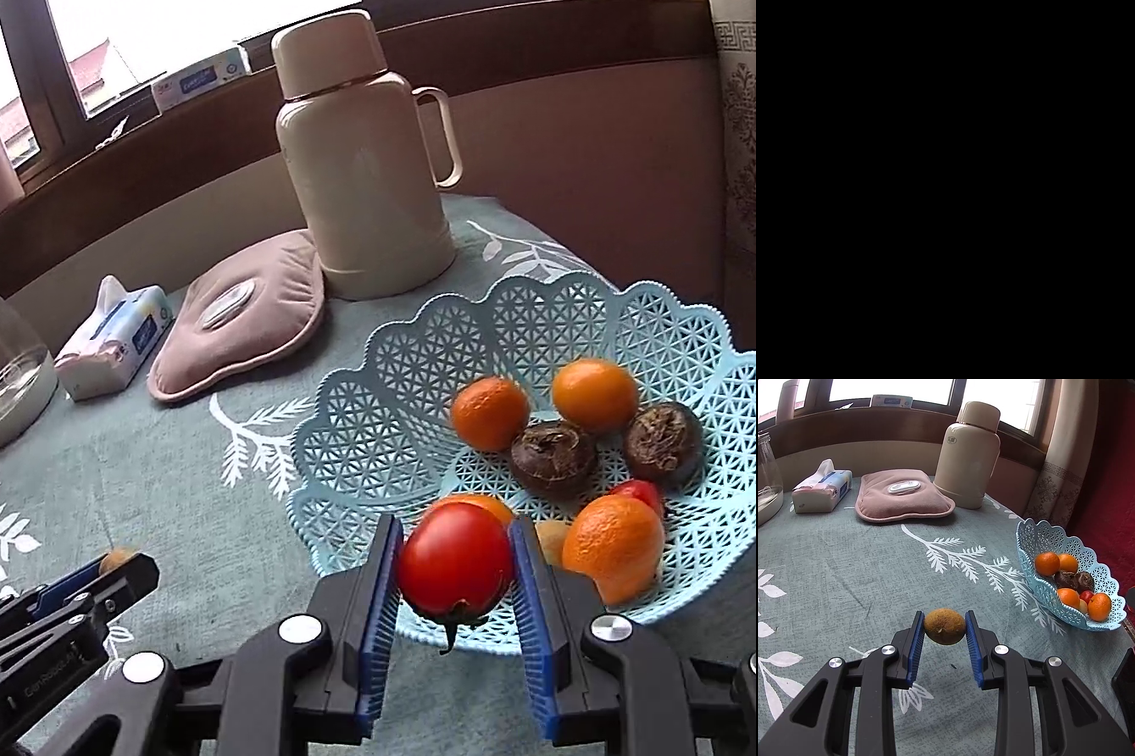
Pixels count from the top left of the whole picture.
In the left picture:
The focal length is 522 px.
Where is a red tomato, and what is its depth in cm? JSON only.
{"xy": [454, 565], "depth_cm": 10.1}
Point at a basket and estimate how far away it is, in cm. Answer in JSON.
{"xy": [541, 308], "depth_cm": 29.7}
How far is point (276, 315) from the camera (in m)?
0.385
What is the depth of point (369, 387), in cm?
27.8
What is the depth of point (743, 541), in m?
0.147
